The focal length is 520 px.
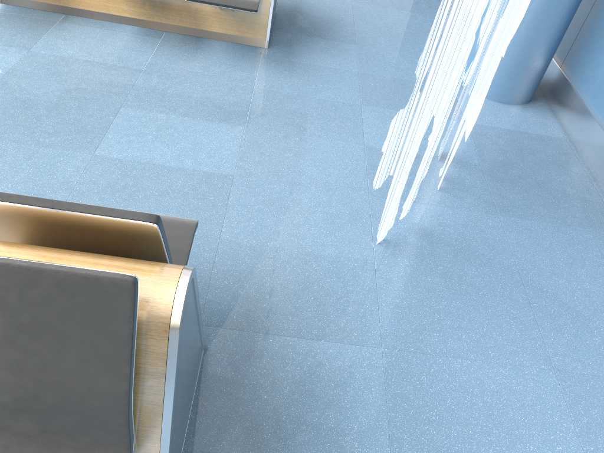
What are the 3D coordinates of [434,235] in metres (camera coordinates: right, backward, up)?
(0.68, -2.70, -0.04)

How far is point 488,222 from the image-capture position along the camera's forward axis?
2.85 metres

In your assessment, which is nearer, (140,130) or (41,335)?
(41,335)

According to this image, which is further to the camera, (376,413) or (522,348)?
(522,348)

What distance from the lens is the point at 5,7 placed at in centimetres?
381

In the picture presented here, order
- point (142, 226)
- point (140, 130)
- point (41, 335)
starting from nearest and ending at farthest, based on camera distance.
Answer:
1. point (41, 335)
2. point (142, 226)
3. point (140, 130)

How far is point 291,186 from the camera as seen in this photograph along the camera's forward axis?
2.81 metres

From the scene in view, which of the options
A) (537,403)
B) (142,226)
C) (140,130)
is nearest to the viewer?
(142,226)

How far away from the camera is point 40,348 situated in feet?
3.62

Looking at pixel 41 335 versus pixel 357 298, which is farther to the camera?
pixel 357 298

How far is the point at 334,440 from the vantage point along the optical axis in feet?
5.94

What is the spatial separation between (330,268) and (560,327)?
107cm

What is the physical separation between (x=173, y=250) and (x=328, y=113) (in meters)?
1.92

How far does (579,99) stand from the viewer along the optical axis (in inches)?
144

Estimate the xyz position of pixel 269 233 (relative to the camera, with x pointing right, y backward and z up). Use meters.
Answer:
(-0.15, -2.52, -0.03)

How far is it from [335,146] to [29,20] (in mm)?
2419

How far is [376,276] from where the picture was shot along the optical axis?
241 centimetres

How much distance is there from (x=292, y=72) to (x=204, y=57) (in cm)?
63

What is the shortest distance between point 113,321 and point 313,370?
107 centimetres

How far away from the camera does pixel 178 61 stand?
3624 mm

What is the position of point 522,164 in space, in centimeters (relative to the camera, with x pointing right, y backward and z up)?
(141, -334, 40)

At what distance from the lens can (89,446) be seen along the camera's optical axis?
4.10 feet

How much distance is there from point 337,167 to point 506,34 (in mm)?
1102
